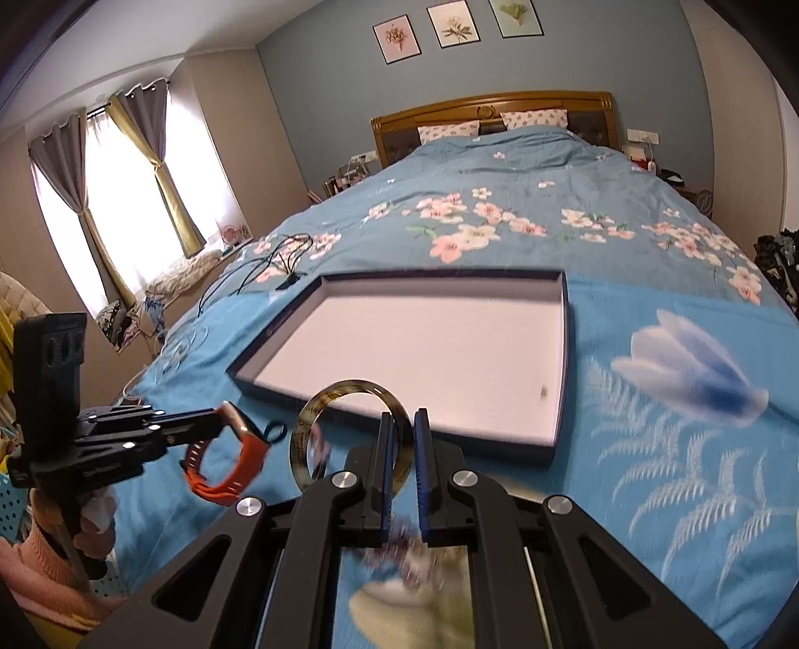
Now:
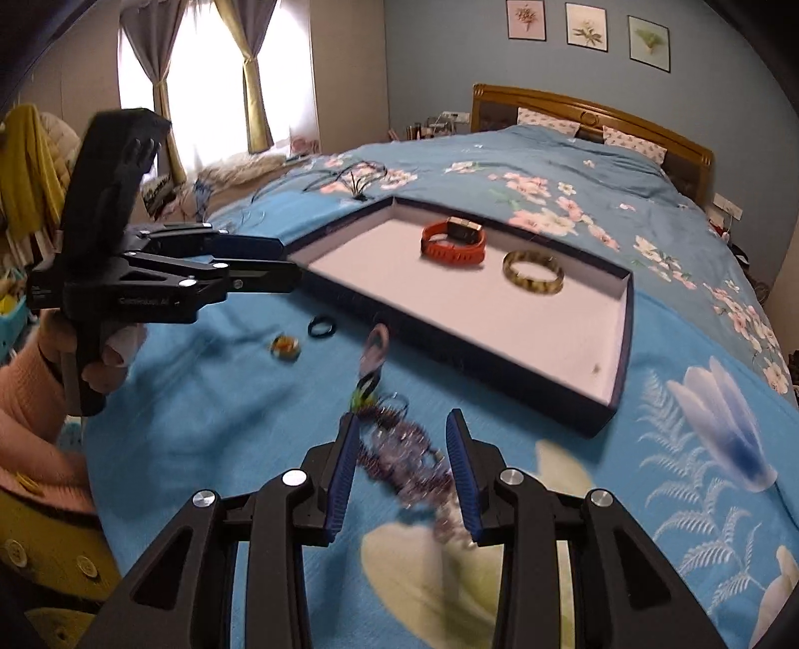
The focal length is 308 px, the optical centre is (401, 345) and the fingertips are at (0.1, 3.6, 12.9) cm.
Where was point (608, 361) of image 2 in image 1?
[554, 378]
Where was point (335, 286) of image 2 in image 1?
[280, 395]
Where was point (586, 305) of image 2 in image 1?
[522, 322]
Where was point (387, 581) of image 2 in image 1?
[376, 630]
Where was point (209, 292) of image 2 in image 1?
[149, 451]
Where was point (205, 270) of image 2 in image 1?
[142, 435]
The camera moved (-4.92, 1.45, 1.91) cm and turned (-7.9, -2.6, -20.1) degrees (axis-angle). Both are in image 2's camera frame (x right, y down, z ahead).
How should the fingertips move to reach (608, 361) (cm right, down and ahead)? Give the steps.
Same point in image 1: (554, 378)
Lens distortion: too large to triangulate
Depth by eye ≈ 19.5 cm
Right of the camera ≈ 15.8 cm
Down from the camera ≈ 1.2 cm
From the fingertips = (right, down, depth) − fingertips = (15.8, 1.2, 19.5) − (0.1, 3.6, 12.9) = (15.7, -2.4, 6.6) cm
If I closed now, would that point be between the fingertips? no
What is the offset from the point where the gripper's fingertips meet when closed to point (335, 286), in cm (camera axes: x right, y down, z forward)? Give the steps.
Same point in image 1: (280, 395)
Lens distortion: too large to triangulate
Depth by eye ≈ 22.6 cm
Right of the camera ≈ -5.0 cm
Down from the camera ≈ -4.5 cm
From the fingertips = (right, down, depth) − fingertips = (-5.0, -4.5, 22.6) − (0.1, 3.6, 12.9) = (-5.1, -8.1, 9.7) cm
If I closed now, would that point be between the fingertips? no
